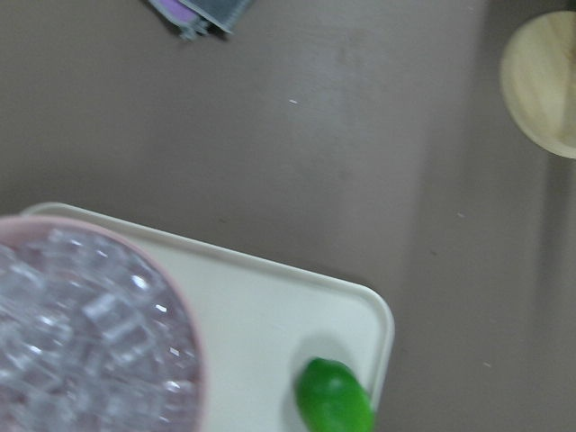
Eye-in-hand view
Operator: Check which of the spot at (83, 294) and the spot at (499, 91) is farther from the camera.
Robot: spot at (499, 91)
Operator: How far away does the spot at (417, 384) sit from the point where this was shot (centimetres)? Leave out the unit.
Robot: 34.5
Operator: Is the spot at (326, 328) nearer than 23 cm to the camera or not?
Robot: nope
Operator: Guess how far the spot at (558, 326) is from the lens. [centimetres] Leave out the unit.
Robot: 36.9
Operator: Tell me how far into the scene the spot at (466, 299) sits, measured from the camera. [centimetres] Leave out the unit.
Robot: 36.2
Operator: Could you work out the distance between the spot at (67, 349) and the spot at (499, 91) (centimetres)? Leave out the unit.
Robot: 41.8
